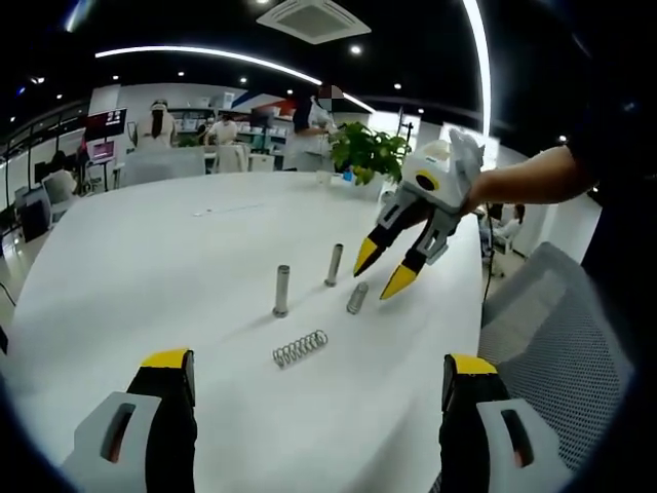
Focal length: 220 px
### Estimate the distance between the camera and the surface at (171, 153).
The depth is 85.2 cm.

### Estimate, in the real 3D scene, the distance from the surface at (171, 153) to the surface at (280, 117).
That's roughly 425.3 cm.

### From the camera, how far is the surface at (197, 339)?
It's 16.7 cm away.

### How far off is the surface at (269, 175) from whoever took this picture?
It's 112.1 cm away.

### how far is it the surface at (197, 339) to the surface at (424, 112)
About 551.8 cm, straight-line.

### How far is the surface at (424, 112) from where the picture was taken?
Around 381.8 cm.

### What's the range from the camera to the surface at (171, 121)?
Maybe 147.8 cm.

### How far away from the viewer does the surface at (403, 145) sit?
That's 78.3 cm.

